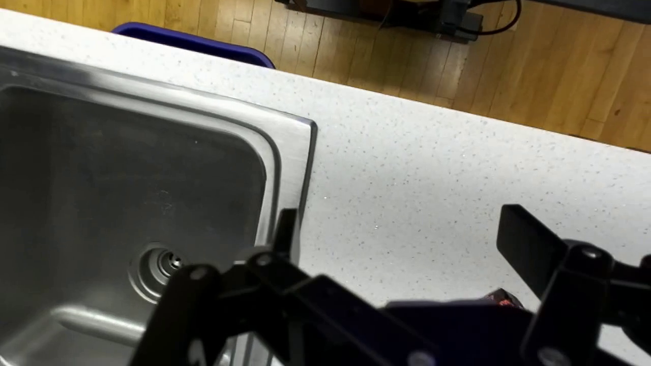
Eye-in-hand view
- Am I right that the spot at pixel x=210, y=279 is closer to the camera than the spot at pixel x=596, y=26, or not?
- Yes.
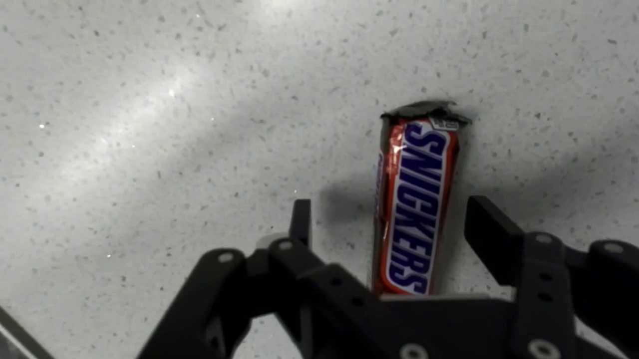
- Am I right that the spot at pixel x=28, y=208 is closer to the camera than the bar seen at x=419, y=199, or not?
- No.
